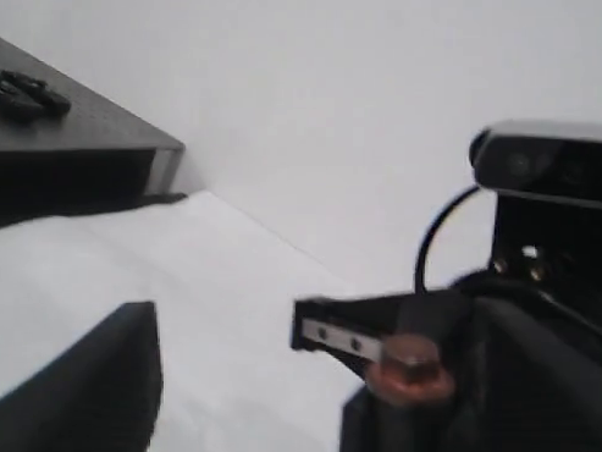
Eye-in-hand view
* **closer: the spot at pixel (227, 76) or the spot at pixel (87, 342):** The spot at pixel (87, 342).
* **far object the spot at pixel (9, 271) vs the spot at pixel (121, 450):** The spot at pixel (9, 271).
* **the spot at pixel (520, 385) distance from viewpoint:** 9.6 cm.
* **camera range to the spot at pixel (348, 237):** 80.5 cm.
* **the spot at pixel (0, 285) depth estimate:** 50.2 cm.
